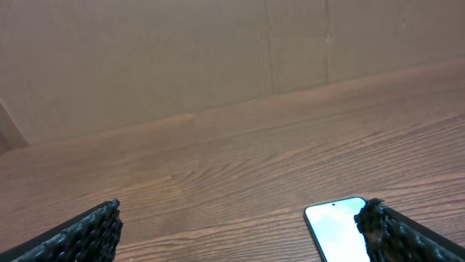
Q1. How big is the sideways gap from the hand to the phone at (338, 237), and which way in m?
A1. right: 0.114

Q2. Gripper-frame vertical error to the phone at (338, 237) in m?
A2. down: 0.142

